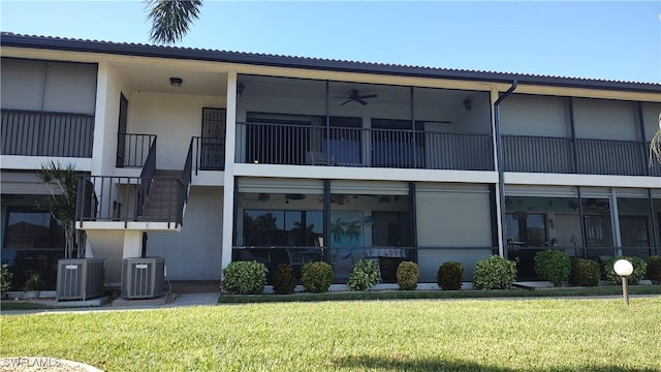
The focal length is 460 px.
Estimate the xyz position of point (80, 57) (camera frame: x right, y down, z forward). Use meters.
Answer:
(-5.77, -2.96, 10.53)

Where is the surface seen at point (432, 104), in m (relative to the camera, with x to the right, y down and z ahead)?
(3.28, -2.61, 14.73)

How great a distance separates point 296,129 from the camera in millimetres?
13938

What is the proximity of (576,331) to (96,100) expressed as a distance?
10604mm

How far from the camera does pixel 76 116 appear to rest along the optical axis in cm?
1063

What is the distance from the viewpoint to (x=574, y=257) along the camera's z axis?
482 inches

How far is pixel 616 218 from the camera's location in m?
12.9

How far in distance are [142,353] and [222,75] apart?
8396 mm

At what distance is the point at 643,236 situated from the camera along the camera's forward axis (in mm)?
13422

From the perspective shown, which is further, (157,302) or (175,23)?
(175,23)

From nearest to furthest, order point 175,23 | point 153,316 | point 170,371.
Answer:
point 170,371, point 153,316, point 175,23

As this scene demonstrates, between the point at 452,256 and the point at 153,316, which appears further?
the point at 452,256

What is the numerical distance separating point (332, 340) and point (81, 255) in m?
7.23

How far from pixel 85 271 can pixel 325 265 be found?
194 inches

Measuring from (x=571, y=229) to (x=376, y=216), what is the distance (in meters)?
5.57

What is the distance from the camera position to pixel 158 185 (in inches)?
442

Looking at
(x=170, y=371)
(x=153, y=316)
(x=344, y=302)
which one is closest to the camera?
(x=170, y=371)

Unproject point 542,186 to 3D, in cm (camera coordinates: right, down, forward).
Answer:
(586, 1, 1262)

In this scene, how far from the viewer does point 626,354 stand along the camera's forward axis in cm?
487

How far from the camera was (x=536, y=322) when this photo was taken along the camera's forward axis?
258 inches

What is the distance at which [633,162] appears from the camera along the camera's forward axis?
13.5 meters

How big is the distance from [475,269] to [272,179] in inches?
216

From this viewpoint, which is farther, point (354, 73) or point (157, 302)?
point (354, 73)
